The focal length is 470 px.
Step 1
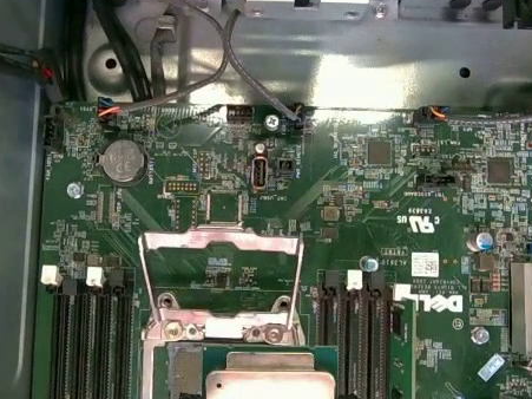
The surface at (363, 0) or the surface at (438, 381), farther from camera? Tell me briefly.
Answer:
The surface at (438, 381), by depth.
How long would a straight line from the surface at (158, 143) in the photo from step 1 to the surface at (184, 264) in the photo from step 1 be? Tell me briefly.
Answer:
Around 0.060 meters.
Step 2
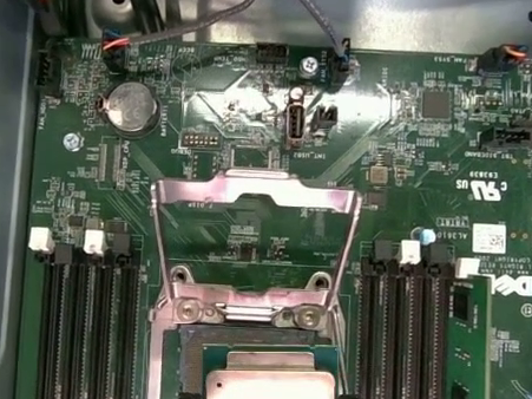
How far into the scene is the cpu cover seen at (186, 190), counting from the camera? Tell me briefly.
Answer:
Around 0.136 meters.
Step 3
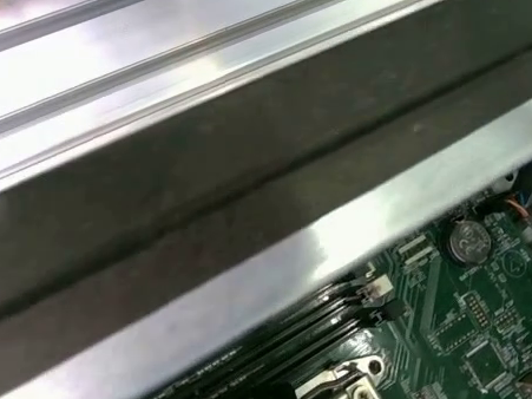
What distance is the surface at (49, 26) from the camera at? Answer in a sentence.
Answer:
The camera is 0.214 meters from the surface at (49, 26).
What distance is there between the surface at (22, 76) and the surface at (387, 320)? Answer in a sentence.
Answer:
That's roughly 0.188 meters.
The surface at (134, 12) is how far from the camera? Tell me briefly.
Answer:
Roughly 0.226 meters.
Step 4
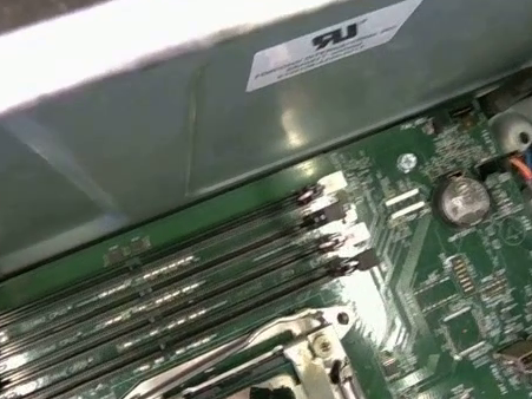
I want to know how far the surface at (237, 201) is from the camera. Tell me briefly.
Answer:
About 0.182 meters.
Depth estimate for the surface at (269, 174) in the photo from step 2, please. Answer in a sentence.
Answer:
It's about 0.132 meters away.
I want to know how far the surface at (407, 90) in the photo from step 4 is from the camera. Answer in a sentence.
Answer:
It's 0.147 meters away.
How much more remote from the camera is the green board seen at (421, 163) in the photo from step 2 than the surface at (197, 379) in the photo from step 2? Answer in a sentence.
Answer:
That's about 0.040 meters.
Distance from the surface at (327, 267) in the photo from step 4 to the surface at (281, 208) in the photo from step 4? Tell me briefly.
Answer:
Around 0.029 meters, point to point.
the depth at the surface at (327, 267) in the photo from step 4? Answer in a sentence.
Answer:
It's about 0.183 meters away.
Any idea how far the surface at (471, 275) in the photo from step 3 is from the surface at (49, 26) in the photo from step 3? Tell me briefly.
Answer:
Approximately 0.224 meters.
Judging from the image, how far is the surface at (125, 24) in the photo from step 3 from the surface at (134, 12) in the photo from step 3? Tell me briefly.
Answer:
0.008 meters
